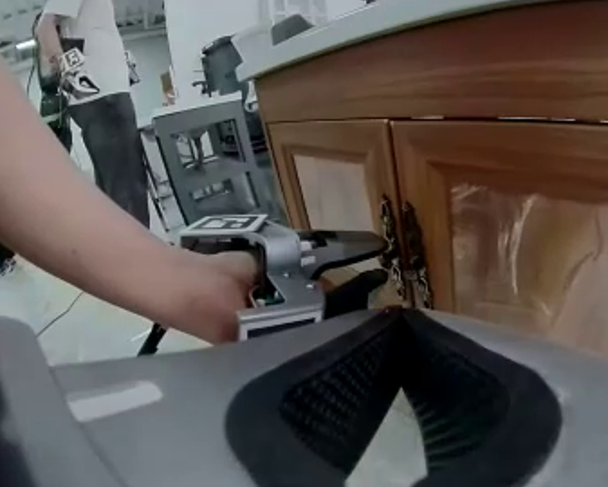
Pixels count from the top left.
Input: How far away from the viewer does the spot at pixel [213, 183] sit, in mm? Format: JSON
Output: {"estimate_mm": 1232}
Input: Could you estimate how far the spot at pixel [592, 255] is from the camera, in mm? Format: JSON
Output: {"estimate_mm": 120}
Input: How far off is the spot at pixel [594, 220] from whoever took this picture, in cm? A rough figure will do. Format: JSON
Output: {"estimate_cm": 11}
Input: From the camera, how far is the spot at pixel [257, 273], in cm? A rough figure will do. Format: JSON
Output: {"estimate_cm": 24}
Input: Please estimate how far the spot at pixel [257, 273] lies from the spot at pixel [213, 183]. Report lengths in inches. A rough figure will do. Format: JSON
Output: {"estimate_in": 43}
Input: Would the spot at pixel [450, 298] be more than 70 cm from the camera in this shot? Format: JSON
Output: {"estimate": false}
